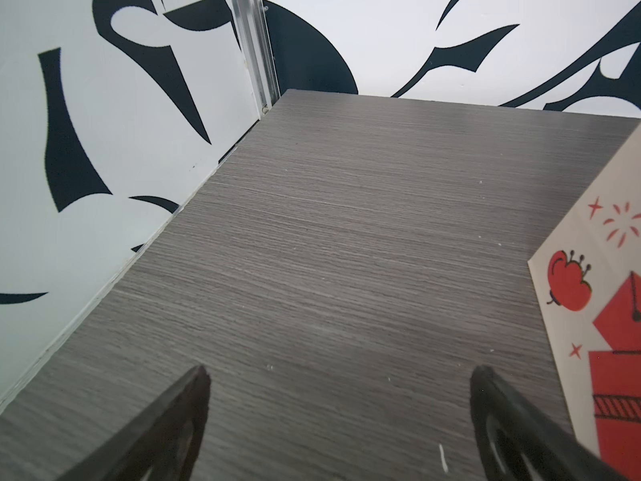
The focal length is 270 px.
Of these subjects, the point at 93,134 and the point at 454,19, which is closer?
the point at 93,134

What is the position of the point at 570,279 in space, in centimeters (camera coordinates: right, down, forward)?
(14.7, 2.1, 14.9)

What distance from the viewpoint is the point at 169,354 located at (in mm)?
184

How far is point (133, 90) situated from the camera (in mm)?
277

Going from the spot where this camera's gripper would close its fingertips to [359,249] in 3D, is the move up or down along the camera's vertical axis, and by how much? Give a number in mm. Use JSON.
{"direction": "up", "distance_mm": 41}

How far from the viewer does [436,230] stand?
0.732 ft

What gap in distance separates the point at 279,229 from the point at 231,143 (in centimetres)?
24.7

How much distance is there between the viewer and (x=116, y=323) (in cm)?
20.5

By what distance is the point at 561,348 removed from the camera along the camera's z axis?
0.148 metres

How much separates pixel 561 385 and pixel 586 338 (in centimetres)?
3.3

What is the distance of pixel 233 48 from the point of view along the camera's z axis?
39.1 cm

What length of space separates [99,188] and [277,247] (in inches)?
7.39

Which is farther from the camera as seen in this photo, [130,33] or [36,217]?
[130,33]

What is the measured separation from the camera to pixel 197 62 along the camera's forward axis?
340 mm

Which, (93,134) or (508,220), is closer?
(508,220)

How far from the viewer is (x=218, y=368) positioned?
0.174 meters

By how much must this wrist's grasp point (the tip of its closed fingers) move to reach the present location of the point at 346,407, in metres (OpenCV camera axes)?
(0.010, 0.040, 0.057)

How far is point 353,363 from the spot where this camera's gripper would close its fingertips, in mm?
75

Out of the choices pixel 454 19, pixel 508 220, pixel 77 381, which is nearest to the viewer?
pixel 77 381

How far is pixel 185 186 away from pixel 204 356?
25.0 cm

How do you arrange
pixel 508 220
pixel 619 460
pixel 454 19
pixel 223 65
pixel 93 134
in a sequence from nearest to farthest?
pixel 619 460
pixel 508 220
pixel 93 134
pixel 454 19
pixel 223 65

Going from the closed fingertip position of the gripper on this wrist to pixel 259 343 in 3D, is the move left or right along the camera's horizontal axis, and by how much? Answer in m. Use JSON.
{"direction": "left", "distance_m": 0.045}

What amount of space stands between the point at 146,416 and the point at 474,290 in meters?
0.192

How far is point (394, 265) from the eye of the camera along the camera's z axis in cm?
20.7

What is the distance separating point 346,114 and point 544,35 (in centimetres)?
25.5

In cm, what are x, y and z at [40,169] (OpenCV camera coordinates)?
(-22.3, -5.3, 22.6)

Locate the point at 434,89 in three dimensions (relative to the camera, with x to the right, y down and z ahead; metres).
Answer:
(0.170, -0.211, 0.383)
